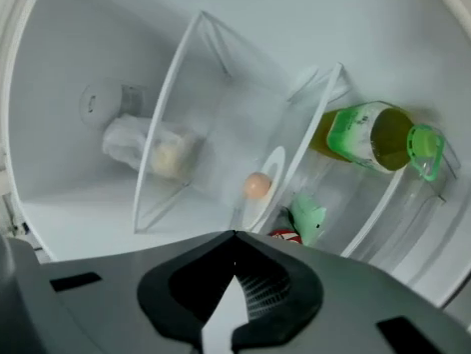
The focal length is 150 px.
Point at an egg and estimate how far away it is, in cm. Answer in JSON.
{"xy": [256, 187], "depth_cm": 22.7}
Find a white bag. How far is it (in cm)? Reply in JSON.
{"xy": [175, 146], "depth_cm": 33.2}
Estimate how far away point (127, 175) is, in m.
0.403
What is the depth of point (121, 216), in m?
0.274
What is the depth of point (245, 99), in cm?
44.5
